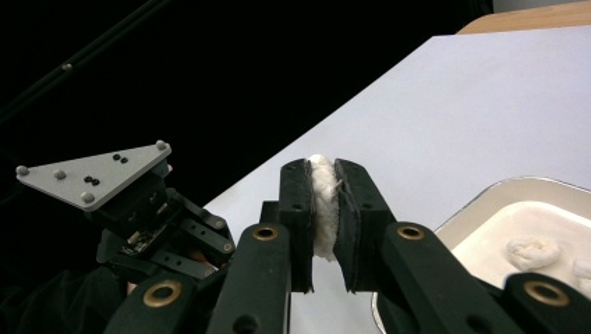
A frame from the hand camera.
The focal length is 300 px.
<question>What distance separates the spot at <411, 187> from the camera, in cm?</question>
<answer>28 cm from the camera.</answer>
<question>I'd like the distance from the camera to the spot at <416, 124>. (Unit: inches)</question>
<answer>Its depth is about 14 in.</answer>
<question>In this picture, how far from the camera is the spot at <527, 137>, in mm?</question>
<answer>Estimated at 253 mm.</answer>
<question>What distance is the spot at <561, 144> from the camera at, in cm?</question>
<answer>Somewhere near 23 cm.</answer>
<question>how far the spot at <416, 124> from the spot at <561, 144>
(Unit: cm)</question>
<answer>About 14 cm, straight-line.</answer>
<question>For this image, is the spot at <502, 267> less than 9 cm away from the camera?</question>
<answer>Nope.</answer>
